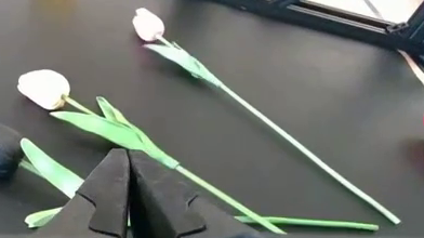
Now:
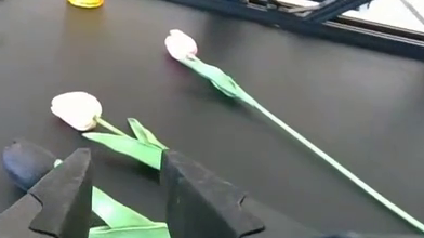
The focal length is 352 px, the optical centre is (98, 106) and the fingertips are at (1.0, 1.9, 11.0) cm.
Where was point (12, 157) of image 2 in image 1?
out of view
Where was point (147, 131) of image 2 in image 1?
[115, 110]
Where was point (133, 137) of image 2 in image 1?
[101, 115]
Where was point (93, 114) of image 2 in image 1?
[61, 93]
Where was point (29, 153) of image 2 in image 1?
out of view
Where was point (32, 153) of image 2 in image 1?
out of view
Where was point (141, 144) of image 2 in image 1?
[109, 123]
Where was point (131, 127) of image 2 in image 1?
[99, 105]
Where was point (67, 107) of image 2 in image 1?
[35, 86]
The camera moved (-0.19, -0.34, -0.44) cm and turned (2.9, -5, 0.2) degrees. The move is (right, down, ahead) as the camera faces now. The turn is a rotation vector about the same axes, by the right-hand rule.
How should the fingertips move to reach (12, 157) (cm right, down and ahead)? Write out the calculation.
Match in image 1: out of view, so can't triangulate
Estimated depth: about 25.8 cm
Right of the camera = (x - centre x) * depth / focal length = (12 - 98) * 25.8 / 352 = -6.3 cm
Down from the camera = (y - centre y) * depth / focal length = (157 - 106) * 25.8 / 352 = 3.7 cm
Offset = (right, down, depth) - fingertips = (-6.3, 3.7, 25.8) - (1.0, 1.9, 11.0) = (-7.3, 1.8, 14.8) cm
Between the fingers? no
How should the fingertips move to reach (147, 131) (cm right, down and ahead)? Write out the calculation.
Match in image 1: (115, 110)
Lens distortion: small
Without the rotation = (115, 110) rotated by (-2.9, 5, -0.2) degrees = (146, 128)
Parallax in y = 128 - 131 = -3 px, too small to triangulate
Estimated depth: about 32.7 cm
Right of the camera = (x - centre x) * depth / focal length = (147 - 98) * 32.7 / 352 = 4.6 cm
Down from the camera = (y - centre y) * depth / focal length = (131 - 106) * 32.7 / 352 = 2.3 cm
Offset = (right, down, depth) - fingertips = (4.6, 2.3, 32.7) - (1.0, 1.9, 11.0) = (3.6, 0.4, 21.7) cm
Between the fingers? no
